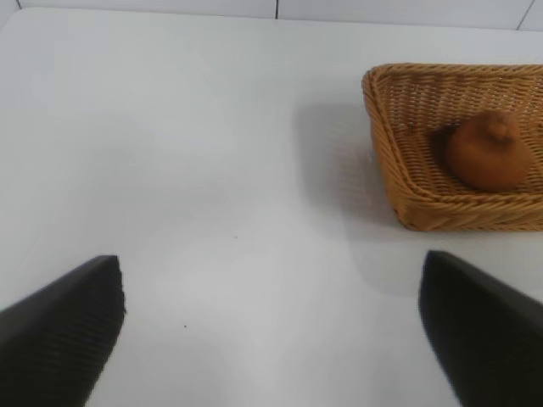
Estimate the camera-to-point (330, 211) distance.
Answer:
45.5 centimetres
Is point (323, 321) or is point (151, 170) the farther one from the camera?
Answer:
point (151, 170)
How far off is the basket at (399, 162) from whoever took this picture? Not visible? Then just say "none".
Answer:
39.9 centimetres
